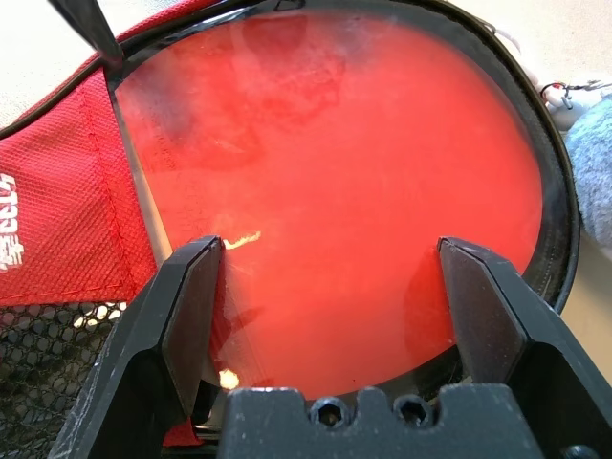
[request] Could you tell me how far apart the spot at pixel column 398, row 190 and the spot at pixel column 244, row 128 really are?
[reply] 62 millimeters
[request] How far is the spot at pixel column 118, row 340 from where the picture was taken?
[reply] 75 millimeters
[request] Check which of the spot at pixel column 92, row 311 and the spot at pixel column 244, row 128 is farther from the camera.
[reply] the spot at pixel column 244, row 128
[request] please estimate depth for the spot at pixel column 398, row 190
[reply] 139 millimeters
[request] Tell me the distance between the camera and the spot at pixel column 246, row 212.
[reply] 131 millimeters
[request] What is the distance between the camera and the spot at pixel column 404, row 279?
[reply] 129 millimeters
[request] I'd like the distance from the camera to the spot at pixel column 343, row 140.
[reply] 143 millimeters
